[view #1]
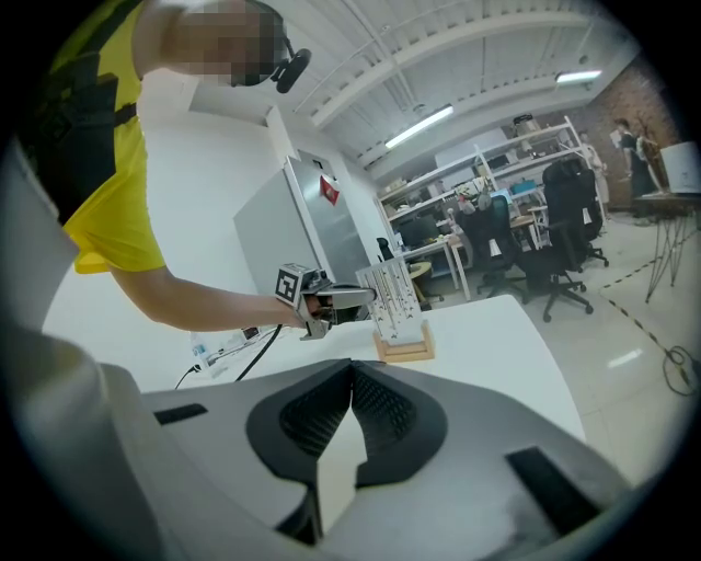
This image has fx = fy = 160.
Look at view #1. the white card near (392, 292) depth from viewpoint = 27 cm
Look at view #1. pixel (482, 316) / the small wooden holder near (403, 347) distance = 18 cm
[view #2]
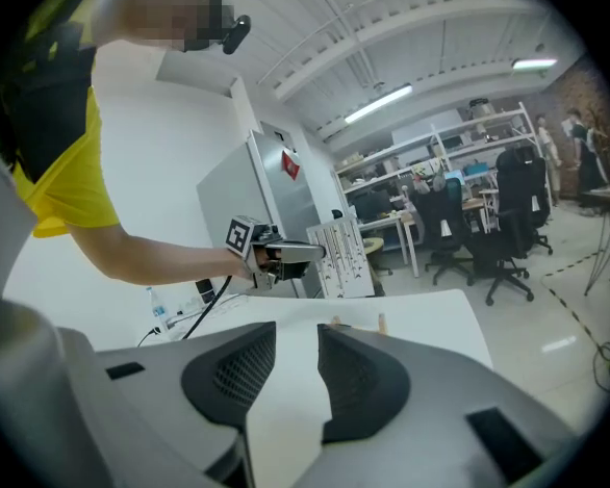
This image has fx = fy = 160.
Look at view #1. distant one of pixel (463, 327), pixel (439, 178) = pixel (439, 178)
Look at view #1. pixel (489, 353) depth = 19 cm
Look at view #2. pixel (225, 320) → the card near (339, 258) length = 56 cm
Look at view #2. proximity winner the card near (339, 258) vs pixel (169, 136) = the card near (339, 258)
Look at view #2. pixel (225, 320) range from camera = 55 cm
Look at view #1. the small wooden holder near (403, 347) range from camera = 28 cm
